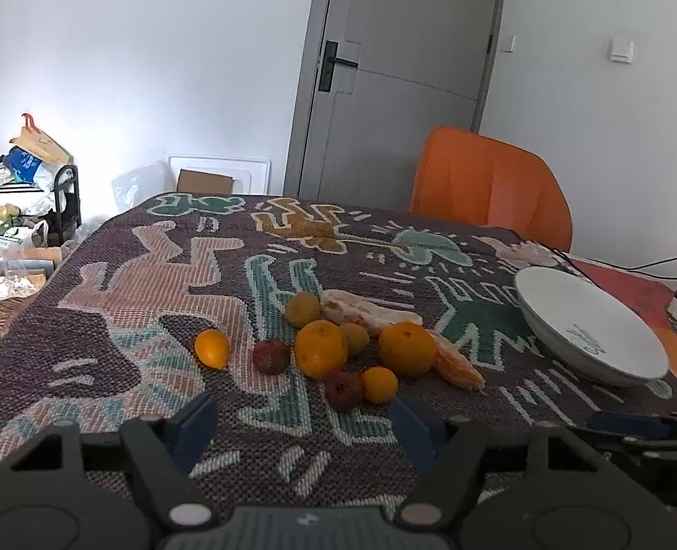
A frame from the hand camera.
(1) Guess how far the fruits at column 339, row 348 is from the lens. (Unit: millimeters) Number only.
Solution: 252
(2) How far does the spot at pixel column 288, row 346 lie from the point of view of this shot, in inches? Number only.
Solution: 10.4
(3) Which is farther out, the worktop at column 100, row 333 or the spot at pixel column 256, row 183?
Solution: spot at pixel column 256, row 183
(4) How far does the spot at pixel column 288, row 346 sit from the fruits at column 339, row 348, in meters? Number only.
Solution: 0.037
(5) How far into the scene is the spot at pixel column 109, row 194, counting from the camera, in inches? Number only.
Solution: 63.8
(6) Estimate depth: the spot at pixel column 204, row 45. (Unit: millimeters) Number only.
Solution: 1414
